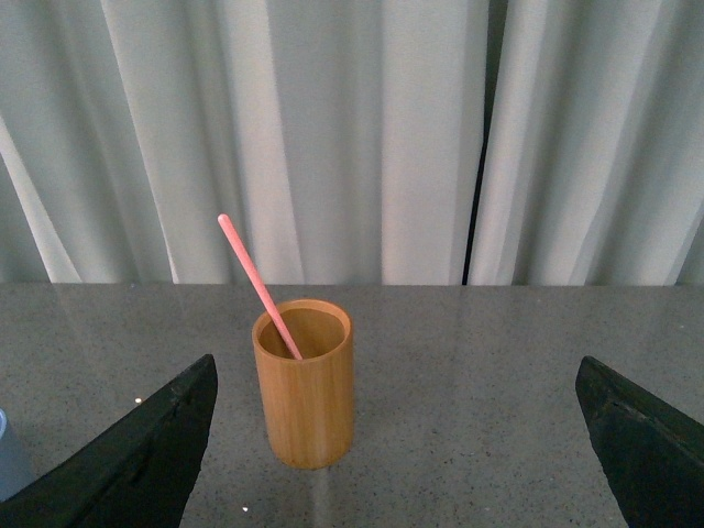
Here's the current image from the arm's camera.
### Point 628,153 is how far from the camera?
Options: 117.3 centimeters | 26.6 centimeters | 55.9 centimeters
55.9 centimeters

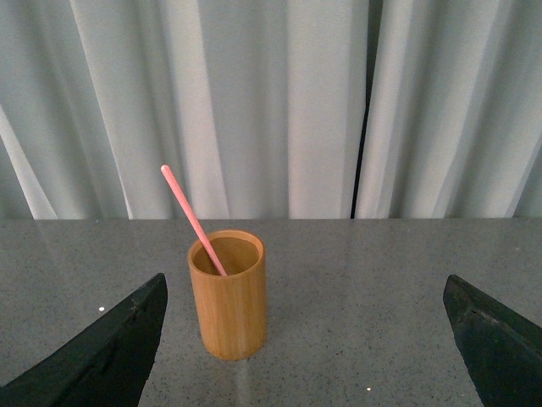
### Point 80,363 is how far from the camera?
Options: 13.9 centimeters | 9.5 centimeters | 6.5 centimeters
6.5 centimeters

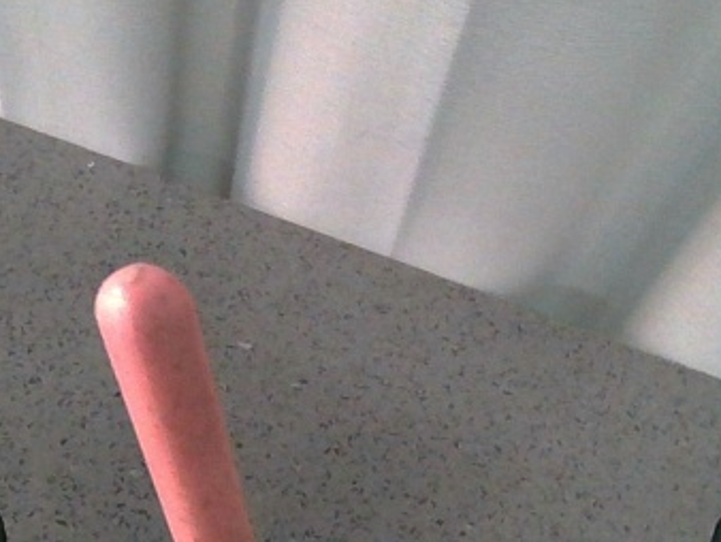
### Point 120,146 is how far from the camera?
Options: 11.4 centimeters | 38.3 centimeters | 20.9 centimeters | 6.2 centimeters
38.3 centimeters

